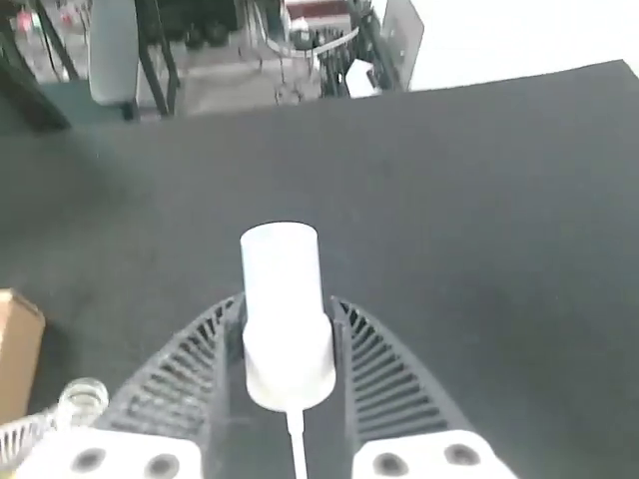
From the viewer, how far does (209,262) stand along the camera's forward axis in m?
0.392

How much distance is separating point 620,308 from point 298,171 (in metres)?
0.288

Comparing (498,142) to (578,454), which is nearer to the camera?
(578,454)

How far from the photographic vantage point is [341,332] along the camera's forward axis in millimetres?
118

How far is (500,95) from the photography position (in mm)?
456

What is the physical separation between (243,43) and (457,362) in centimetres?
161.7

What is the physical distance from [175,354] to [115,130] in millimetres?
436

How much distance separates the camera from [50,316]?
379 millimetres

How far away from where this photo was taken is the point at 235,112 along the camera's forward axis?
47.4 cm

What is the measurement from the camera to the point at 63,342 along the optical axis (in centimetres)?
36.7

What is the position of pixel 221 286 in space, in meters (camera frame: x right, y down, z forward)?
(-0.079, 0.044, 0.380)

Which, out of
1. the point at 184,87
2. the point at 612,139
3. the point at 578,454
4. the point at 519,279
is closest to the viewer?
the point at 578,454

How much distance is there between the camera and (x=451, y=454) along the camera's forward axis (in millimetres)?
77

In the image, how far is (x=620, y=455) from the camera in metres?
0.299

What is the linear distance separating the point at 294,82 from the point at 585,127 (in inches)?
49.82

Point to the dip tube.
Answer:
[296, 444]

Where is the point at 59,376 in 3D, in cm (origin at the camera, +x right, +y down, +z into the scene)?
(-19.9, 11.1, 35.3)

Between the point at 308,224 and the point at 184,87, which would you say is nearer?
the point at 308,224
